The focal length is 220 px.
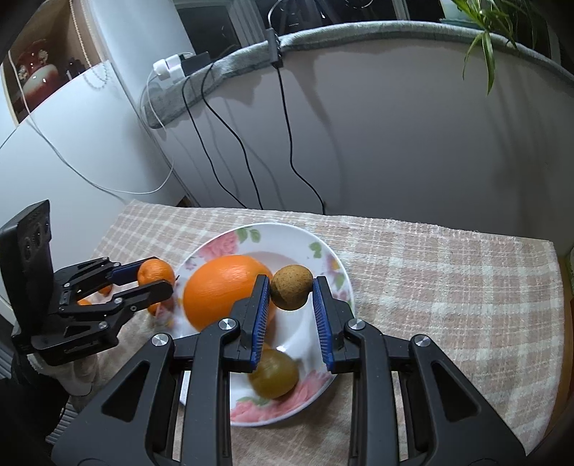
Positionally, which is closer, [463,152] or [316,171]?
[463,152]

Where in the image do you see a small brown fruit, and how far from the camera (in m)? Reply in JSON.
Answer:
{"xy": [290, 292], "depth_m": 0.112}

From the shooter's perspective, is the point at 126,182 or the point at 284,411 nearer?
the point at 284,411

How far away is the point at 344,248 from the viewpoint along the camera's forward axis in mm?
205

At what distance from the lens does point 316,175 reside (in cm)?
42.6

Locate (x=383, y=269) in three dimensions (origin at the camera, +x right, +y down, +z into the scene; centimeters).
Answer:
(8.3, 3.8, 17.8)

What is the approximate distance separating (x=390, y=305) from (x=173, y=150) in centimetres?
60.9

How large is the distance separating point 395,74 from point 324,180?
249 mm

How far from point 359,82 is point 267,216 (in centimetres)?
23.0

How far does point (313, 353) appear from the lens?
0.131 m

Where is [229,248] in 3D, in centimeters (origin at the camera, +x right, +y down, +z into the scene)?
(-5.9, 2.3, 21.5)

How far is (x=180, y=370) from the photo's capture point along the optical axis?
2.44 inches

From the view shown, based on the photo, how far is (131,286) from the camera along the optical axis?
258 mm

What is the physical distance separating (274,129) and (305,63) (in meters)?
0.142

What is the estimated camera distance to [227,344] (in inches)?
2.76

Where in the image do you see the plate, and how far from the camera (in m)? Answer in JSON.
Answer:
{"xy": [324, 258], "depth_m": 0.169}

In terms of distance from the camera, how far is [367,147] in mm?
336

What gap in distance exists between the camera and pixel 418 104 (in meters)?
0.240

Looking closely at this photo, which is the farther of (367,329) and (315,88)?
(315,88)

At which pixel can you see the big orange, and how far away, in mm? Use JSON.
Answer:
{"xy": [222, 290], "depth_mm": 133}
